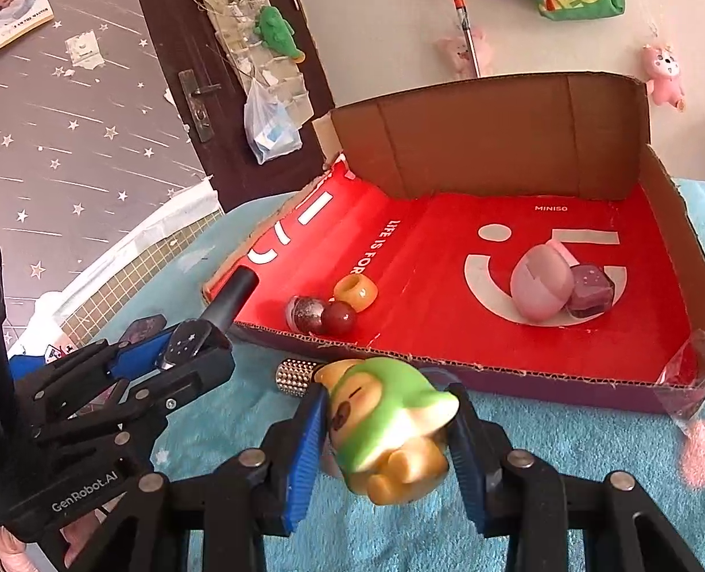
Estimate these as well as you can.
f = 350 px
For the point at [383, 272] and the point at [210, 271], whose distance to the camera is larger?
The point at [210, 271] is the more distant one.

Would the point at [213, 262] be more than 10 inches from the camera in this shot?
Yes

Determine the additional camera distance of the point at [641, 432] over the point at [383, 455].
Around 1.6 inches, I think.

How far from the camera would you say the point at [124, 76] is?
Roughly 26.6 inches from the viewpoint.

Tell me the distance from the viewpoint to the point at [171, 290].
19.0 inches or so.

